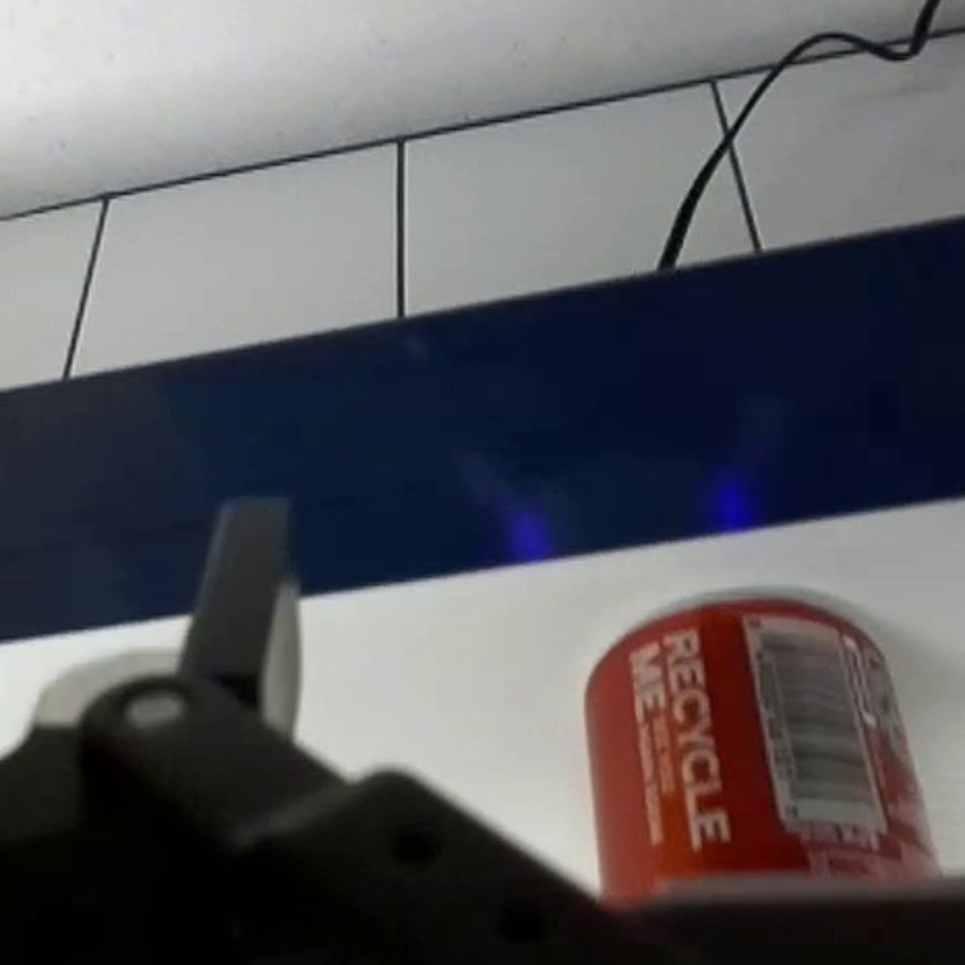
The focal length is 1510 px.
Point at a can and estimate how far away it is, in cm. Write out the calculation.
Pixel: (758, 738)
Opposite edges: (589, 758), (903, 730)
Span in pixels = √((903 − 589)² + (758 − 730)²) = 315 px
Physical span ≈ 5.3 cm
Depth = focal length × physical span / span in pixels = 1510 × 5.3 / 315 = 25.4 cm
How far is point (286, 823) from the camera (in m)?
0.10
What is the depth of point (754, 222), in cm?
86.3
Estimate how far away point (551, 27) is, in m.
0.94
